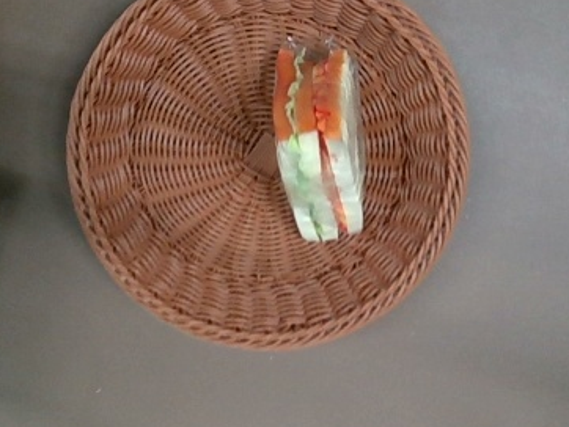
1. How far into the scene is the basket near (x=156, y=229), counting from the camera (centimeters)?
approximately 49.8 centimeters
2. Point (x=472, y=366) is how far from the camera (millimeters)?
approximately 548 millimeters
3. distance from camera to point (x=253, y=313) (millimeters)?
approximately 492 millimeters
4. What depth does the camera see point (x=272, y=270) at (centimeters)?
approximately 50.4 centimeters
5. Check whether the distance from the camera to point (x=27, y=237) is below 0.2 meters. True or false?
false
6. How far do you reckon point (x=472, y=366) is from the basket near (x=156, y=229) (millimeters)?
approximately 303 millimeters
